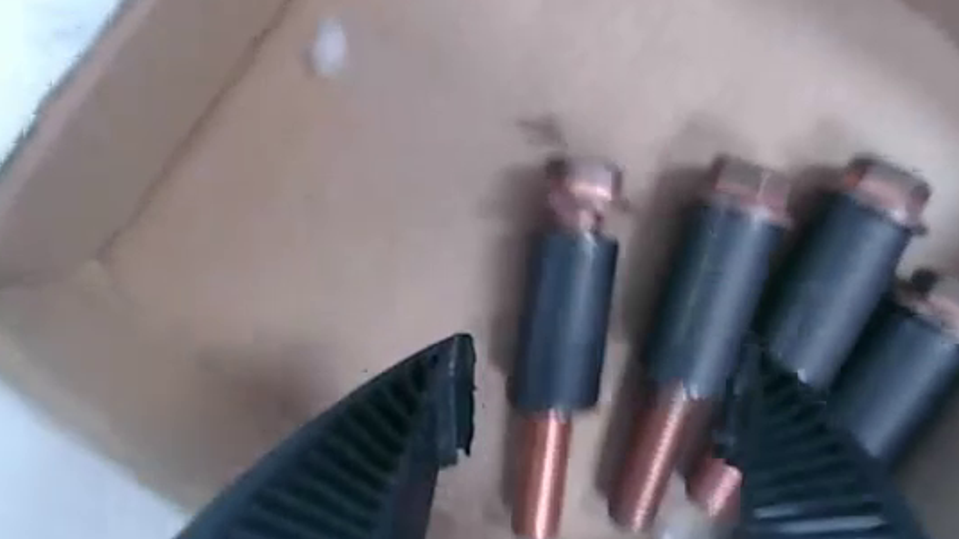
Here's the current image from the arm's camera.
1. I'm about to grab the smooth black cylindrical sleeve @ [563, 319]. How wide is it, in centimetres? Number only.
1.8
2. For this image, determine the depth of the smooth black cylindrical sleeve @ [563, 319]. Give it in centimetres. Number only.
16.3
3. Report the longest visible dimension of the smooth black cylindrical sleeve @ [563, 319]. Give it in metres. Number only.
0.036
